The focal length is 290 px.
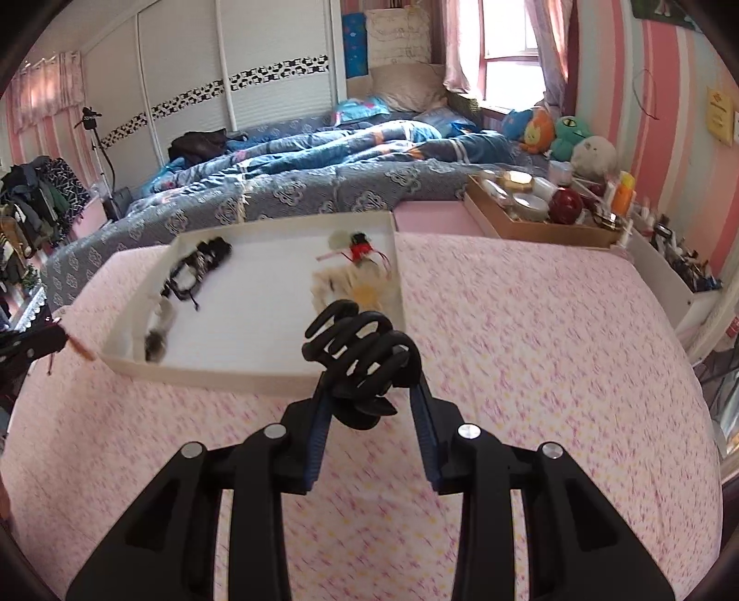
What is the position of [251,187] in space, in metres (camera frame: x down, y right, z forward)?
(-0.306, -0.312, 0.657)

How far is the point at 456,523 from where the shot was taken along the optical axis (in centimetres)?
13.8

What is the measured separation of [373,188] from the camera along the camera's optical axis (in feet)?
2.046

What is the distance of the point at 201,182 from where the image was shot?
46.62 inches

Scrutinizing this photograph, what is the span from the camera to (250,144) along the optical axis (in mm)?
1773

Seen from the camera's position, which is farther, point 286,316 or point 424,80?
point 424,80

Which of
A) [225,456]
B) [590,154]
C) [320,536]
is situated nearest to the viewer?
[225,456]

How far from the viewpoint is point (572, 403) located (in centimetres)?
18.7

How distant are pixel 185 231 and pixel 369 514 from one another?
78.5 cm

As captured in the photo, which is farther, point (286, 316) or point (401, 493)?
point (286, 316)

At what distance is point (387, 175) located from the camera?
625mm

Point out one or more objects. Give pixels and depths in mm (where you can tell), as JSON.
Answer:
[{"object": "shallow white tray", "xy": [259, 371]}, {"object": "blue patterned quilt", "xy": [323, 175], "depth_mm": 665}]

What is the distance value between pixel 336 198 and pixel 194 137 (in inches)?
77.84

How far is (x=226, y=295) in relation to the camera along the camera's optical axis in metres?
0.303

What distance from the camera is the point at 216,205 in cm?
62.5

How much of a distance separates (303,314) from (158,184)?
1882mm

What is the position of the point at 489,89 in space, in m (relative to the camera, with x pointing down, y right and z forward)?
(-1.615, 0.901, 1.555)

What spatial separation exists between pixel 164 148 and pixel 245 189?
101.50 inches
